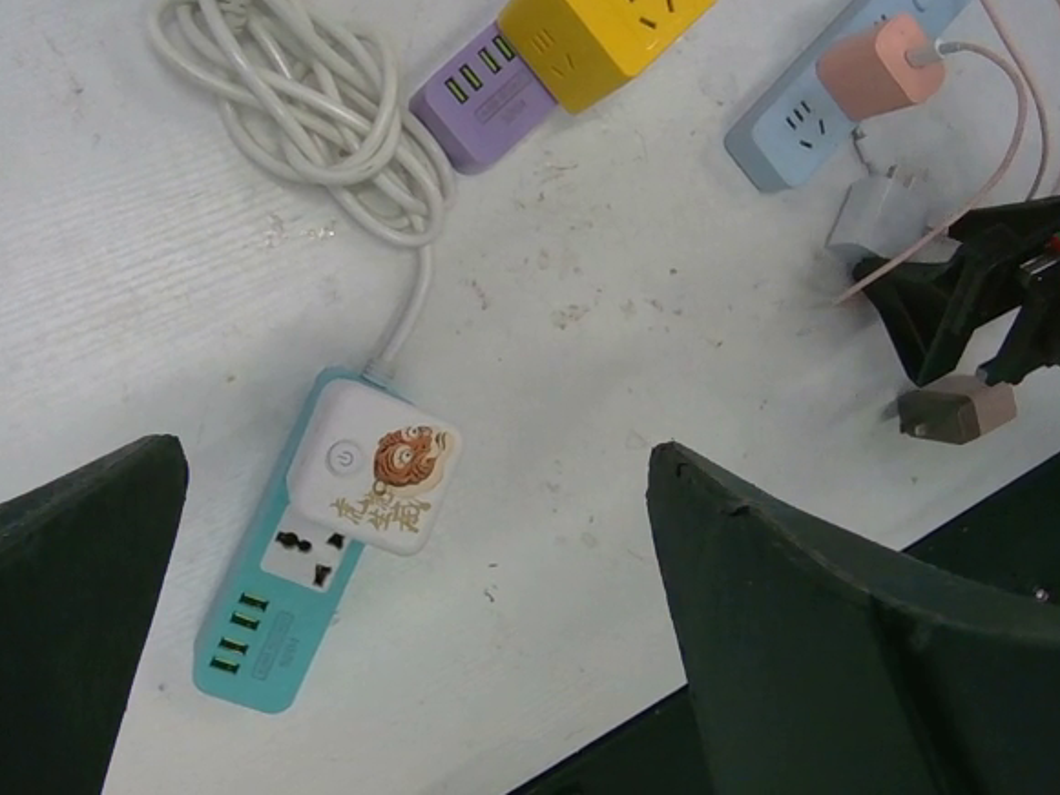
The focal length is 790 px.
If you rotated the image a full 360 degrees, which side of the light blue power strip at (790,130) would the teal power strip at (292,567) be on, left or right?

left

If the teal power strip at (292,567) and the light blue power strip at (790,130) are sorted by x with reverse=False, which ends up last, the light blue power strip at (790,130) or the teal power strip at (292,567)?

the light blue power strip

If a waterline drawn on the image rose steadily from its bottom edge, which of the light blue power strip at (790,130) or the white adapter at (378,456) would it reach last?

the light blue power strip

